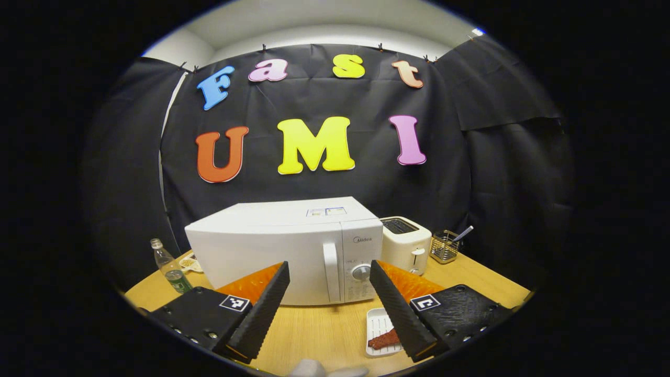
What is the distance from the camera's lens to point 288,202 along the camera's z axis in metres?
0.462

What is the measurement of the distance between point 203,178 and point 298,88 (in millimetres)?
673

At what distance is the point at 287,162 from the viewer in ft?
2.254

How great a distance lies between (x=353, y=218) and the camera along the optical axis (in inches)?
10.70

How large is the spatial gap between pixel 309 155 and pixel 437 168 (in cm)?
63.6

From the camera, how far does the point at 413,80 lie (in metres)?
0.703

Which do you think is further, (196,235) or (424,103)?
(424,103)

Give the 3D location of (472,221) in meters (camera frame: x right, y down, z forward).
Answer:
(0.770, 0.194, 0.670)

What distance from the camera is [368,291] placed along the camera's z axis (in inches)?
10.41

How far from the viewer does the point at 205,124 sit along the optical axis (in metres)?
0.594

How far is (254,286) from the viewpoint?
3.57 inches

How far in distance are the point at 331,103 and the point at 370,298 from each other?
844 millimetres

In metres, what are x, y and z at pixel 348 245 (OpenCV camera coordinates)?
(0.024, 0.096, 0.246)

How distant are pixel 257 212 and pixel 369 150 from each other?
565 mm

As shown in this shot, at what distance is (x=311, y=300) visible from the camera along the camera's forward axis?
26.1cm

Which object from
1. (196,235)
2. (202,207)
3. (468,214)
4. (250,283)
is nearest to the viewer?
(250,283)

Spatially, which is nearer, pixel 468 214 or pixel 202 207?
pixel 202 207

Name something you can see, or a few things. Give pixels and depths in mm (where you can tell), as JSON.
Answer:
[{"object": "white microwave", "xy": [285, 248], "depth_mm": 238}, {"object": "bottle", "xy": [170, 267]}, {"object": "white toaster", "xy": [405, 243], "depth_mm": 318}, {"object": "vertical handle", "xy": [331, 272], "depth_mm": 230}, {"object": "wire holder", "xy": [445, 246]}]
